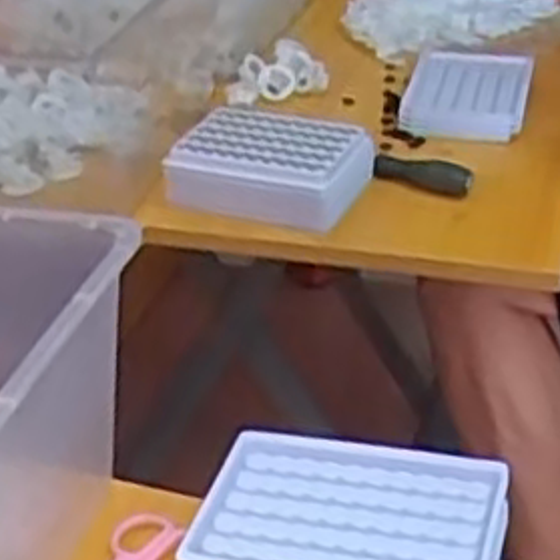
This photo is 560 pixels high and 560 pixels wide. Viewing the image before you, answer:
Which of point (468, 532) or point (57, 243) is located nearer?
point (468, 532)

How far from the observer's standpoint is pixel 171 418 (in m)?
1.343

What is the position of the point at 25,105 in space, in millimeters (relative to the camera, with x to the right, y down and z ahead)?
(-202, -138, 954)

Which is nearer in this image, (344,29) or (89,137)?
(89,137)

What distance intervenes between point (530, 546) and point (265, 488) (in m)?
0.490

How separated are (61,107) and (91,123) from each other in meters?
0.029

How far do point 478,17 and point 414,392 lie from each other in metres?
0.405

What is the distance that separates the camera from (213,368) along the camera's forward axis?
1286 millimetres

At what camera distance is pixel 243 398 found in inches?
51.38

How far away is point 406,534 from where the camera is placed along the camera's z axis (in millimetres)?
521

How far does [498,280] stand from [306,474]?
30.2cm

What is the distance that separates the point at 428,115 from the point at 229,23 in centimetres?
19.4

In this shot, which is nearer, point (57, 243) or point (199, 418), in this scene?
point (57, 243)

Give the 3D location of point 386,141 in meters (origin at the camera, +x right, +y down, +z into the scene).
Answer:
(0.082, -0.107, 0.938)

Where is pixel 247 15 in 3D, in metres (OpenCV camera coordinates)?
(-0.028, -0.226, 1.039)

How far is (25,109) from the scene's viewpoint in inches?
37.44

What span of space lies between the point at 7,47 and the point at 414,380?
54.0cm

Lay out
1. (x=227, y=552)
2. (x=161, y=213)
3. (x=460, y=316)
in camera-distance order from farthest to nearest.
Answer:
(x=460, y=316) > (x=161, y=213) > (x=227, y=552)

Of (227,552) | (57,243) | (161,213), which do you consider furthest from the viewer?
(161,213)

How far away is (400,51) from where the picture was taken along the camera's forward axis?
105.6 centimetres

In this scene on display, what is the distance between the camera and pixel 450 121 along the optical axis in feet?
3.100

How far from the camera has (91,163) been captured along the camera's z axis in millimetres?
905

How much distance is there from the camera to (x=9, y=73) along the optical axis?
3.229 feet
